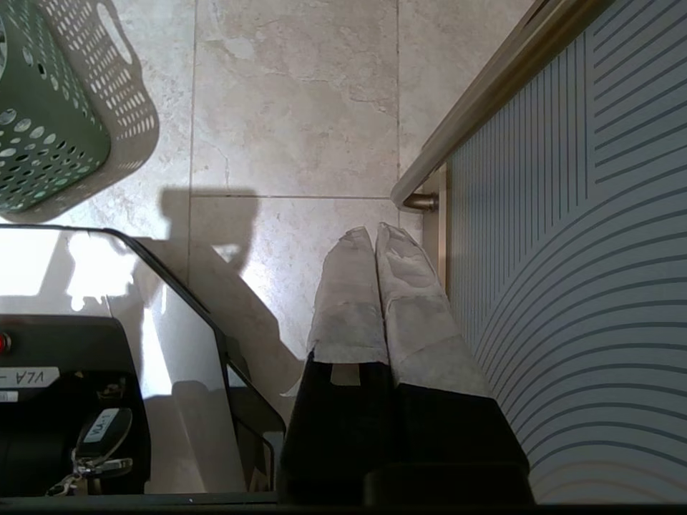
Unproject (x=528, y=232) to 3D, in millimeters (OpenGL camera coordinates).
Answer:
(158, 21, -396)

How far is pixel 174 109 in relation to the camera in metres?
0.72

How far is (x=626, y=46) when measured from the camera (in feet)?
0.89

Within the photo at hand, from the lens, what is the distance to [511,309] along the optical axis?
42.7 centimetres

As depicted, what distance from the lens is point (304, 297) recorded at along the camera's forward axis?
72.5cm

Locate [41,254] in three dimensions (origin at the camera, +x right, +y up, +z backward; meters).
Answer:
(-0.309, 0.003, -0.457)

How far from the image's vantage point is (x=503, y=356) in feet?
1.44

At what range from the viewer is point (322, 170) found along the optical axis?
2.398ft

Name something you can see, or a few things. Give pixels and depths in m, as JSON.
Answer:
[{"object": "striped panel", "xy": [626, 251], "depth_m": 0.271}]

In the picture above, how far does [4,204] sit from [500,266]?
2.119 feet

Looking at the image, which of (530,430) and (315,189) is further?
(315,189)

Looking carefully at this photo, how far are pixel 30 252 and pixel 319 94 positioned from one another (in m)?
0.47

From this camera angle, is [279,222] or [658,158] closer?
[658,158]

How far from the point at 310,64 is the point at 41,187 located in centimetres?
44.2

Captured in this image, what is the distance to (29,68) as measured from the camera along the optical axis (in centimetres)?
45.1

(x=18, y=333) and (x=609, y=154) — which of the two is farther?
(x=18, y=333)

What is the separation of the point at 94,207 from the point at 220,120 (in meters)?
0.24

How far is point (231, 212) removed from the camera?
2.355 feet
